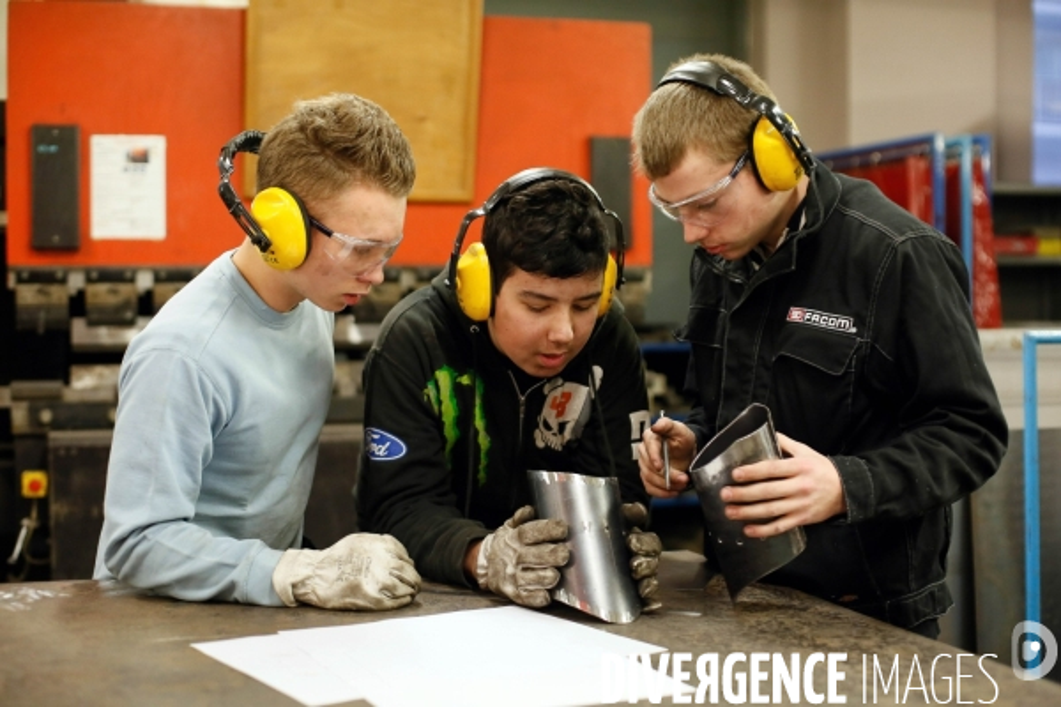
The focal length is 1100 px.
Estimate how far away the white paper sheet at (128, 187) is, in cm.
360.2
